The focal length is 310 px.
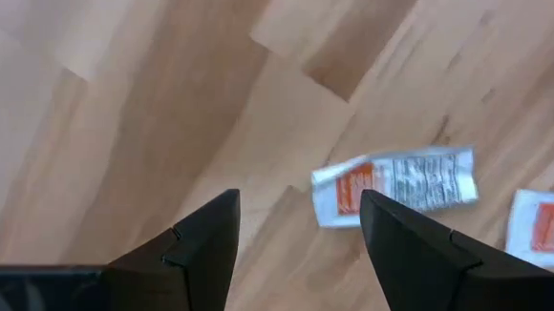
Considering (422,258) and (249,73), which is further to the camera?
(249,73)

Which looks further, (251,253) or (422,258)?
(251,253)

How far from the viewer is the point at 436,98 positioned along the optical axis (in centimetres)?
11.8

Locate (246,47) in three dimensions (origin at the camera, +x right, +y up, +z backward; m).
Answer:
(-0.011, 0.040, -0.114)

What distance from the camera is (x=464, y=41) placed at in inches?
4.45

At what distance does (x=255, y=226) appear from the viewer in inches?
5.12

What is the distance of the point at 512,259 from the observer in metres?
0.062

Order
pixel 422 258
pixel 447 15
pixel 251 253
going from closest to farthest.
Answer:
pixel 422 258 < pixel 447 15 < pixel 251 253

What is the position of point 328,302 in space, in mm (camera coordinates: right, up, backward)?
(23, -66, -139)

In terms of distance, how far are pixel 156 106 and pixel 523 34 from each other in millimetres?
139

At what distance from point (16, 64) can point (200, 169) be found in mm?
80

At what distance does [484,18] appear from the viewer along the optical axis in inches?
4.38

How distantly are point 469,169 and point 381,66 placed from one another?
2.16 inches

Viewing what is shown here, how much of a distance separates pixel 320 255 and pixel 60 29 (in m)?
0.135

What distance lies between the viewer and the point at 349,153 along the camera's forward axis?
0.402ft

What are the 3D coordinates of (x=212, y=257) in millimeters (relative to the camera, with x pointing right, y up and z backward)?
(-16, -25, -74)

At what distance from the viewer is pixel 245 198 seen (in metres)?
0.127

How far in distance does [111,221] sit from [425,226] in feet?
0.394

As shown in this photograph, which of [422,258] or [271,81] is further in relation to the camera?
[271,81]

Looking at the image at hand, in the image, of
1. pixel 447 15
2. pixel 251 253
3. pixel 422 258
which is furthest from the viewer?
pixel 251 253

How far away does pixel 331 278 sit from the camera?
0.136 m

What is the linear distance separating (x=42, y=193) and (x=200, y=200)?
0.067 metres

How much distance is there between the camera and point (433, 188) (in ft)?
0.411
